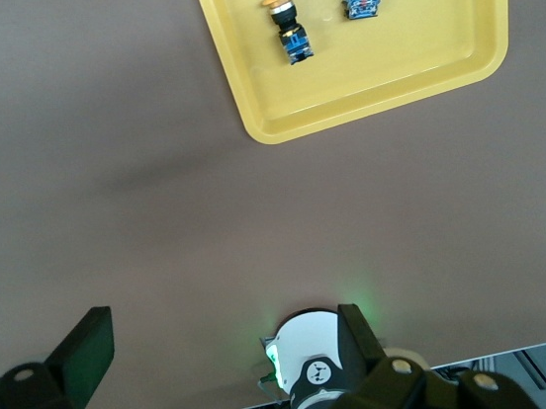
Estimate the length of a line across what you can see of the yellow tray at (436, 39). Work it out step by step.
Actual span ~ 34.9 cm
Edge pixels: (214, 39), (506, 39)
Span in the image = 506 - 214 = 292 px
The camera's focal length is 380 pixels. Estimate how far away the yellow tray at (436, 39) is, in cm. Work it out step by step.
Depth = focal length * actual span / span in the image = 380 * 34.9 / 292 = 45.4 cm
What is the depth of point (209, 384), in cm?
77.9
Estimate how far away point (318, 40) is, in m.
0.473
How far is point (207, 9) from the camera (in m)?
0.428
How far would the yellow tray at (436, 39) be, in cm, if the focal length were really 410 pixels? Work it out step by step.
Depth = focal length * actual span / span in the image = 410 * 34.9 / 292 = 49.0 cm
